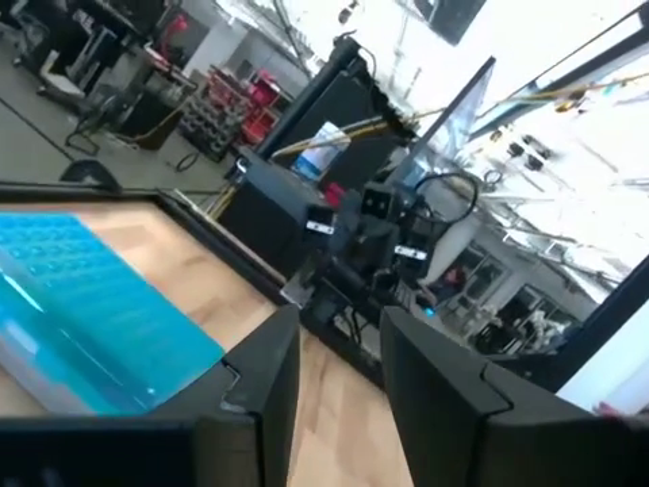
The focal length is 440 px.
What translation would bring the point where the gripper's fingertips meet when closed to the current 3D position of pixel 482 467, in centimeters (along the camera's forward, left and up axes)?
(-5.0, -1.7, -1.0)

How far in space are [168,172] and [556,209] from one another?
3.49 m

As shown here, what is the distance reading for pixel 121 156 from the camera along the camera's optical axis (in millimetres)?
3036

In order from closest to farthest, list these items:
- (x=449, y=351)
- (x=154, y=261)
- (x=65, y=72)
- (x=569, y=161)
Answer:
(x=449, y=351) → (x=154, y=261) → (x=65, y=72) → (x=569, y=161)

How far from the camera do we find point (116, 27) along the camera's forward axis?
123.95 inches

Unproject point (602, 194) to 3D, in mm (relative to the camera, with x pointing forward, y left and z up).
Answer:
(3997, -2462, 438)

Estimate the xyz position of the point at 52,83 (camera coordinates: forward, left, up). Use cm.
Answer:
(302.3, 195.5, 115.0)

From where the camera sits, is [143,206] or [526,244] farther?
[526,244]

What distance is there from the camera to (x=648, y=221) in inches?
152.14

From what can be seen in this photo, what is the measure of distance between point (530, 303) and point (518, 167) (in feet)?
4.24

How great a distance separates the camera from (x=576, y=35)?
3170 mm

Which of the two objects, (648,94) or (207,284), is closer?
(207,284)

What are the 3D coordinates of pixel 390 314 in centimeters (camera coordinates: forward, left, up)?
(10.1, -1.5, -1.6)

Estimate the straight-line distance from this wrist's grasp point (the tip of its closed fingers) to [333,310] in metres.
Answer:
0.62

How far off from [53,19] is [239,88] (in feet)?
5.37

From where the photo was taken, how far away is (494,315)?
3914 mm

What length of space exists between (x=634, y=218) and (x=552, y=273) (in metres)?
0.80

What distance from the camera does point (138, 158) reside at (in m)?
3.25

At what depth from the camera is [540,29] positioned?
3.32 m

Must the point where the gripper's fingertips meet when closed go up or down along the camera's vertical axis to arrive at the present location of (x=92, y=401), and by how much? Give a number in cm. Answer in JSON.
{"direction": "down", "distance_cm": 7.6}

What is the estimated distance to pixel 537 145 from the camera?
4129 mm

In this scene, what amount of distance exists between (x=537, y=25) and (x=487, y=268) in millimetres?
1959

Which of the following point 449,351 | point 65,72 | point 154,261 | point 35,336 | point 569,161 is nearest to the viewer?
point 449,351

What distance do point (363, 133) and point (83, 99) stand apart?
277.1cm

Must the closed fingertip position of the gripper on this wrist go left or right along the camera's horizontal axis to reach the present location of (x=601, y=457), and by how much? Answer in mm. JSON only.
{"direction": "right", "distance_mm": 20}

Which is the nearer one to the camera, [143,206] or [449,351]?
[449,351]

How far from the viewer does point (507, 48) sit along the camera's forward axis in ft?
11.85
